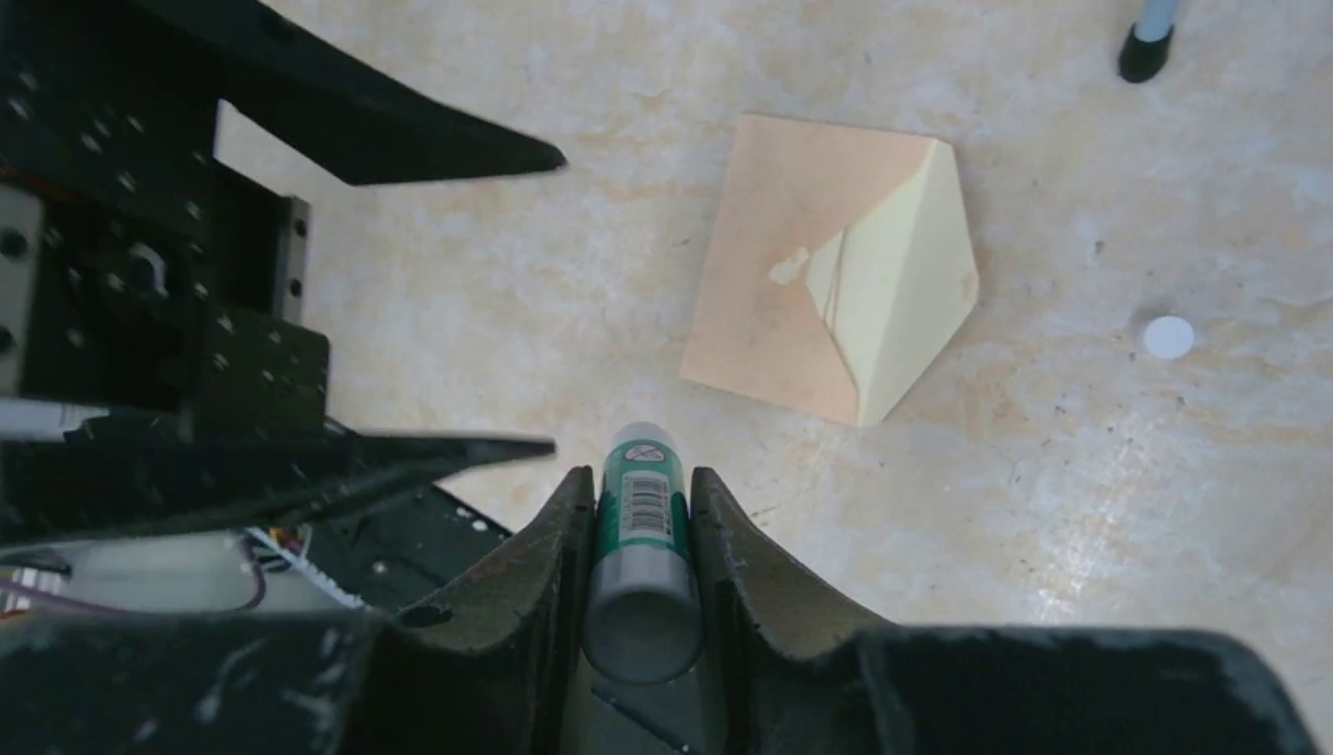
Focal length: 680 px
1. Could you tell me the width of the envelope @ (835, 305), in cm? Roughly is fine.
About 15 cm
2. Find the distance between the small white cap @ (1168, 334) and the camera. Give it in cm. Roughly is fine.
About 31 cm
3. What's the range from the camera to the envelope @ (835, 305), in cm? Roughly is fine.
About 39 cm
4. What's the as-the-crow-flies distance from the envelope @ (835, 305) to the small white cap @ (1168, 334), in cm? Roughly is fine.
About 16 cm
